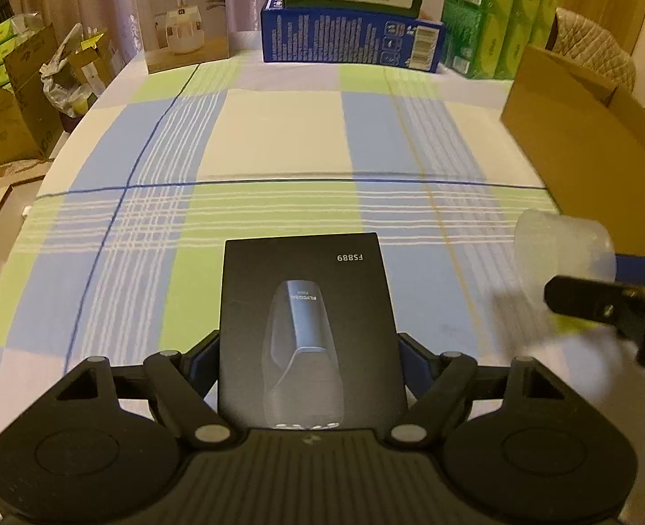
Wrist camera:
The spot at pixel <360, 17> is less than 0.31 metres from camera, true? No.
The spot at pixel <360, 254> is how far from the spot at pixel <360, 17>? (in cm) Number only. 41.7
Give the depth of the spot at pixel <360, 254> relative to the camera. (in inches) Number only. 6.3
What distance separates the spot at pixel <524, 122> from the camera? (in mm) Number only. 346
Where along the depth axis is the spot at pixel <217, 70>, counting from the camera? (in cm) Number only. 42.0
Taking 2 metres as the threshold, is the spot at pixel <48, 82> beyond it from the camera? No.
